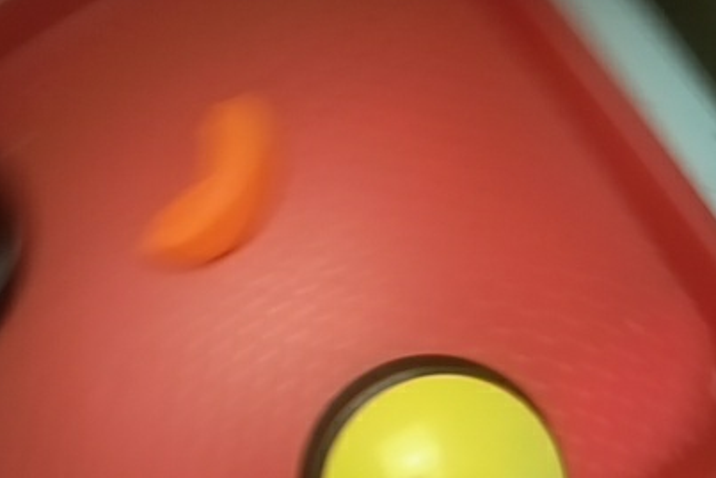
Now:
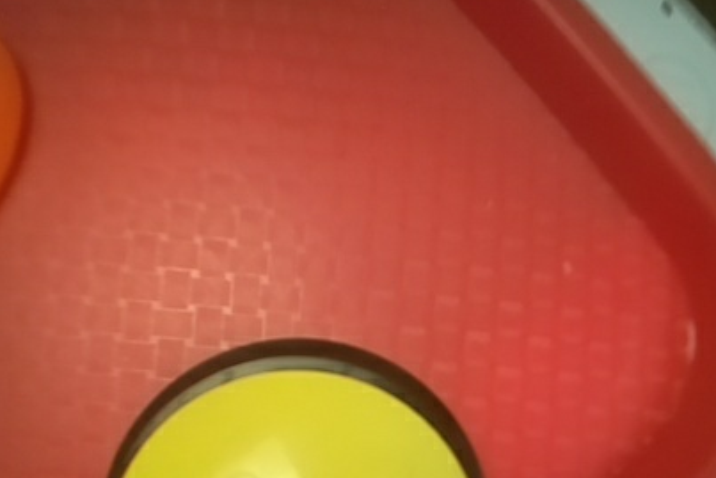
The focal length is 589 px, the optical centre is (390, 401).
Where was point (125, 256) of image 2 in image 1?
[329, 286]
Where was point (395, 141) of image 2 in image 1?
[519, 225]
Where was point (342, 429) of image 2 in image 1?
[482, 413]
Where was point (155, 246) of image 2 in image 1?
[350, 281]
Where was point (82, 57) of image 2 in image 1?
[309, 145]
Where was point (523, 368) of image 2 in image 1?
[594, 392]
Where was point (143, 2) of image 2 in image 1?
[353, 110]
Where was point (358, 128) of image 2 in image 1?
[494, 214]
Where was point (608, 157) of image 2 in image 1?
[669, 250]
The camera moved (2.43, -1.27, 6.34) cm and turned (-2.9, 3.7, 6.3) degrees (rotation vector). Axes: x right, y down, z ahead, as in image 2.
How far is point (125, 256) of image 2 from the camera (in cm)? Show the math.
Same point in image 1: (329, 286)
Lens distortion: small
Corrected for the turn = (329, 286) rotated by (2.9, -3.7, -6.3) degrees = (275, 263)
Shift in x = 275 - 125 = 150 px
Pixels from centre = 275 - 390 = -115 px
Depth = (focal length × move right - pixels from centre × move ahead) / shift = (589 × 2.43 - (-115) × 6.34) / 150 = (1431.27 - (-729.1)) / 150 = 2160.37 / 150 = 14.4 cm
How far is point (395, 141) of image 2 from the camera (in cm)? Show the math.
Same point in image 1: (519, 225)
Lens distortion: small
Corrected for the turn = (519, 225) rotated by (2.9, -3.7, -6.3) degrees = (460, 183)
Shift in x = 460 - 395 = 65 px
Pixels from centre = 460 - 390 = 70 px
Depth = (focal length × move right - pixels from centre × move ahead) / shift = (589 × 2.43 - 70 × 6.34) / 65 = (1431.27 - 443.8) / 65 = 987.47 / 65 = 15.2 cm
